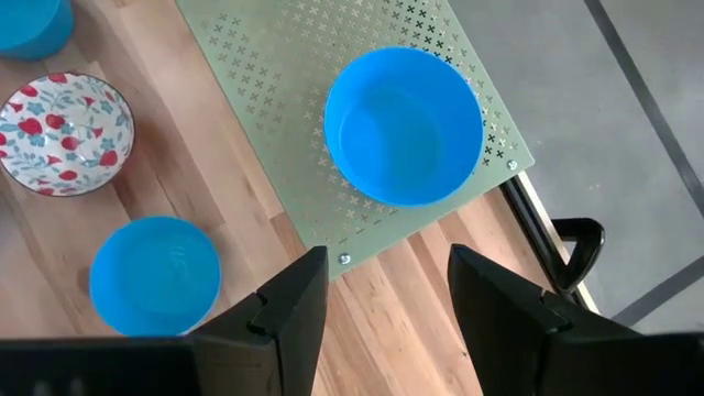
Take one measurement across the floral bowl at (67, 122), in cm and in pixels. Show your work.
Physical size ≈ 12.0 cm
Edges: (67, 73), (67, 195)
Size in the image = 195 - 73 = 122 px
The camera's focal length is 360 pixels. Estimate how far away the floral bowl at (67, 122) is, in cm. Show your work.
Depth = focal length * physical size / size in the image = 360 * 12.0 / 122 = 35.4 cm
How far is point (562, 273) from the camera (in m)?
0.44
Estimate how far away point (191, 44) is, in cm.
41.9
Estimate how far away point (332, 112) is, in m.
0.27
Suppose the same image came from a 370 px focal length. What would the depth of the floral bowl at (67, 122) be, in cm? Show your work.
Depth = focal length * physical size / size in the image = 370 * 12.0 / 122 = 36.4 cm
